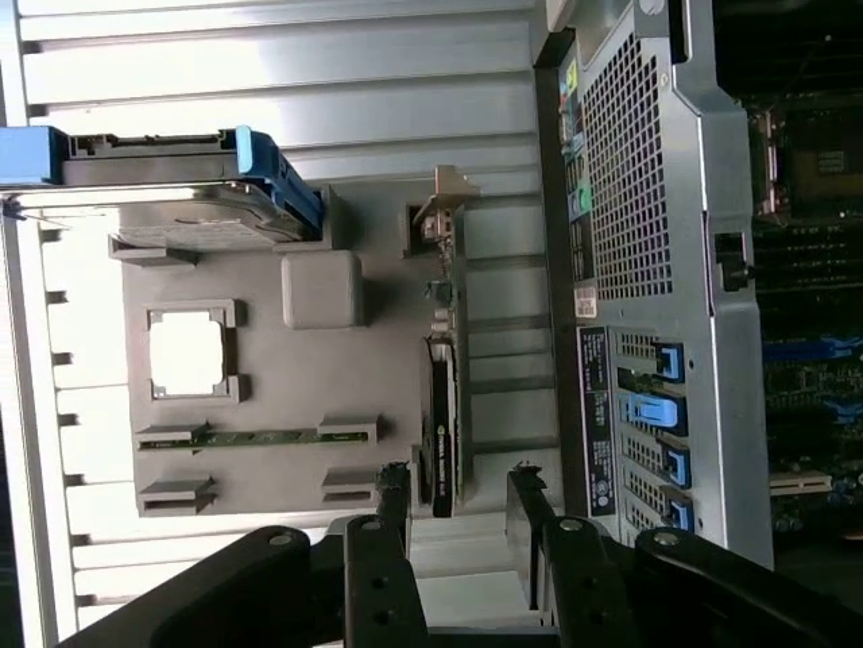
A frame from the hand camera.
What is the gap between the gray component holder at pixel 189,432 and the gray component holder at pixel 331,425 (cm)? Approx. 7.2 cm.
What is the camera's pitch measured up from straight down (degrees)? Approx. 1 degree.
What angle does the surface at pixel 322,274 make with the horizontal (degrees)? Approx. 0 degrees.
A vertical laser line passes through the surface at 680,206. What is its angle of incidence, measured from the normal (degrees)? Approx. 89 degrees.
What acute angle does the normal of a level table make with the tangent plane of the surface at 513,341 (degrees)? Approx. 90 degrees.
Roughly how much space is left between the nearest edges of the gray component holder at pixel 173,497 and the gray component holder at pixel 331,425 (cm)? Approx. 8.1 cm.
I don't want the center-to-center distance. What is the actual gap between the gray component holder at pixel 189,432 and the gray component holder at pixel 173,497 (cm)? Approx. 2.3 cm.
